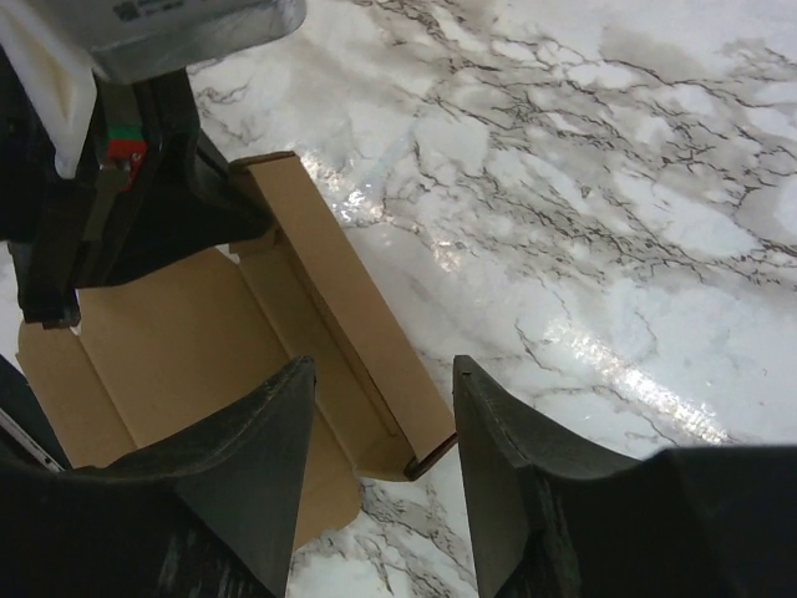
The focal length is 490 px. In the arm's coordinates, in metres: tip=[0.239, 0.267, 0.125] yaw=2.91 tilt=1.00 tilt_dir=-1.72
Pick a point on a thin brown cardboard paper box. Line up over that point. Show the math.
Thin brown cardboard paper box: pixel (176, 343)
Going straight down, the gripper lands at: (395, 365)
Offset right in the picture ≈ -0.103 m
Offset up in the picture ≈ 0.012 m
Picture right, in the arm's axes = (cos(yaw), sin(yaw)) = (cos(2.91), sin(2.91)) = (-0.973, 0.230)
Picture up, in the arm's axes = (-sin(yaw), cos(yaw)) = (-0.230, -0.973)
Move = offset right × picture right + offset up × picture up = -0.103 × (-0.973, 0.230) + 0.012 × (-0.230, -0.973) = (0.097, -0.035) m
Goal = tip + move = (0.239, 0.267) + (0.097, -0.035) = (0.336, 0.232) m
Length of the move = √(0.097² + (-0.035)²) = 0.103 m
Lined up before moving (within 0.02 m)? 0.103 ≥ 0.02, so no
